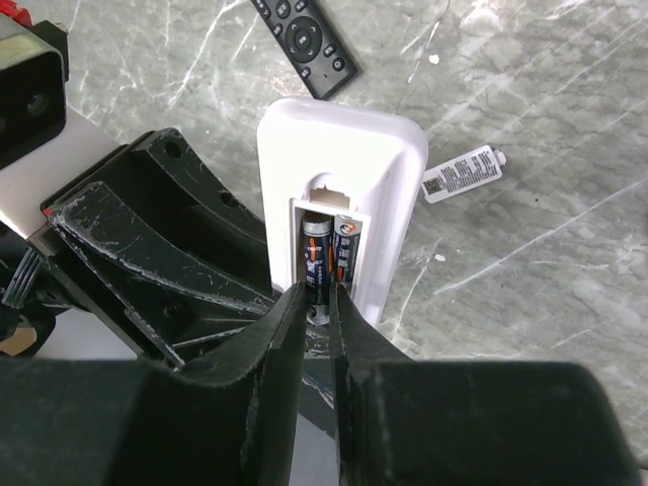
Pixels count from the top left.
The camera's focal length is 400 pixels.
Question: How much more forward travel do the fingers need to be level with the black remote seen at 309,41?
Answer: 0.205 metres.

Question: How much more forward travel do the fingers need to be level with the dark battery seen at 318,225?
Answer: 0.006 metres.

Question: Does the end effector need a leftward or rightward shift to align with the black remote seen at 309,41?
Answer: Left.

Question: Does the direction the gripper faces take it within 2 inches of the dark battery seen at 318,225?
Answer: Yes.

